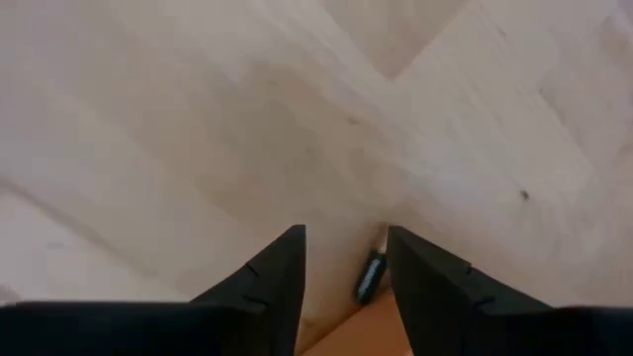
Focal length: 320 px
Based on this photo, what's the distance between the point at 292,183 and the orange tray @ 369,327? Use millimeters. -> 80
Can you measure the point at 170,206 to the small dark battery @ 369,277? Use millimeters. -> 103
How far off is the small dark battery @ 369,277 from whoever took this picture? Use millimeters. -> 166
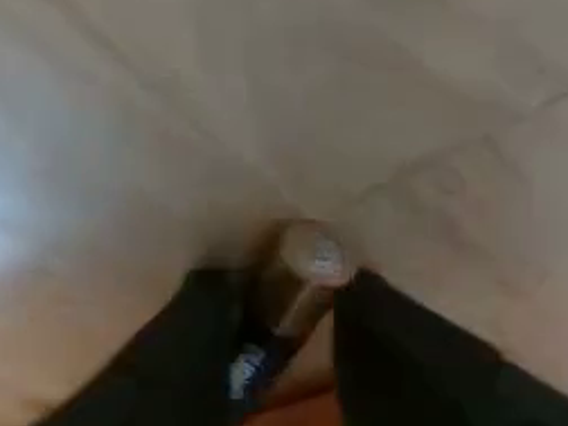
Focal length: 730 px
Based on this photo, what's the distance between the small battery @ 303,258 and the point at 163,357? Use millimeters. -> 22
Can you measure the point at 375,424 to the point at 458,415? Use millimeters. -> 17
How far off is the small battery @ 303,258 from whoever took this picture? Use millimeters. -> 89
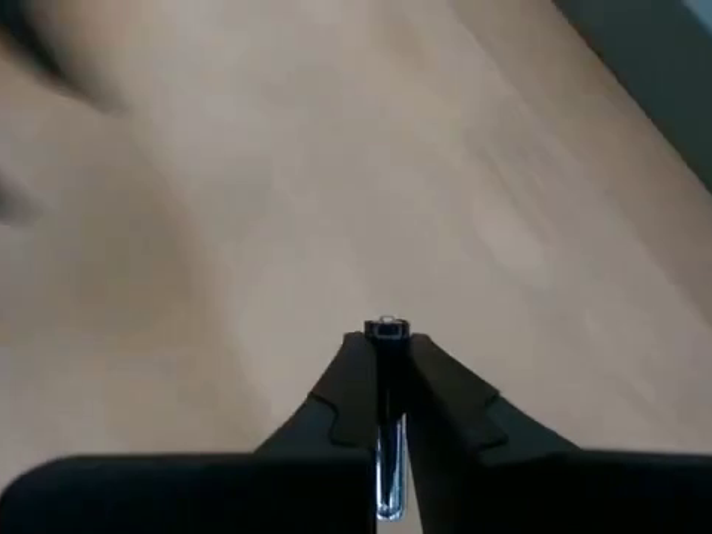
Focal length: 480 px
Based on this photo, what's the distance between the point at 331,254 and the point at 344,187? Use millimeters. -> 25
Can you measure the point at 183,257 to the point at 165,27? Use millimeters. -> 103
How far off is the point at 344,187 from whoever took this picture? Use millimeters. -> 171
